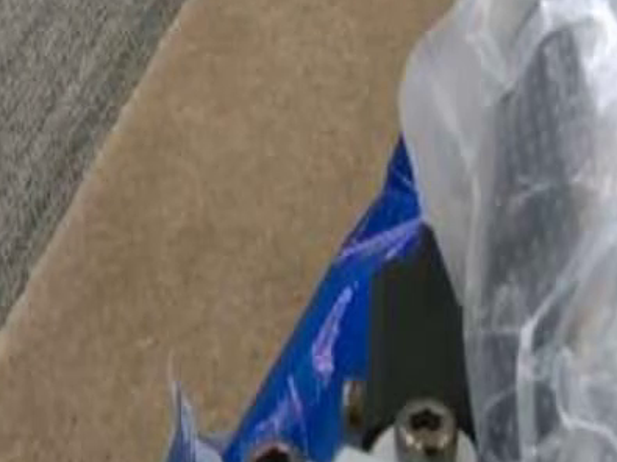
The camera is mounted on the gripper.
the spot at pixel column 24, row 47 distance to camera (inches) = 21
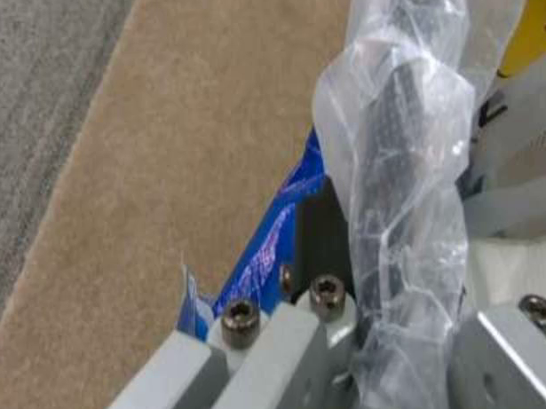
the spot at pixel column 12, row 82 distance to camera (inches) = 21
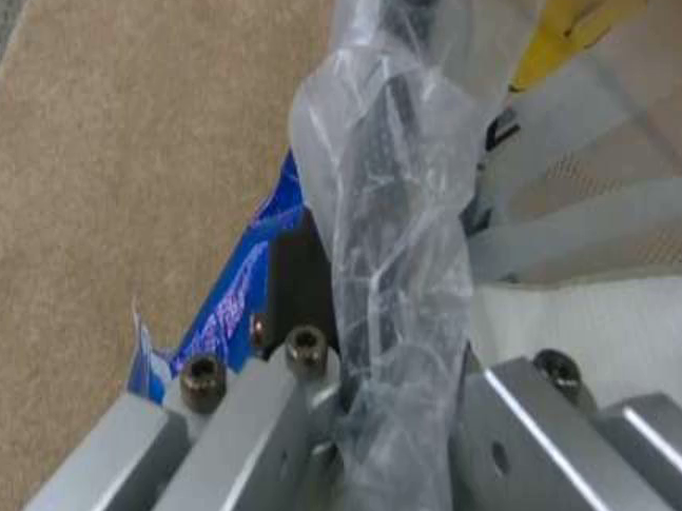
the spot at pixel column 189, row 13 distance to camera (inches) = 22
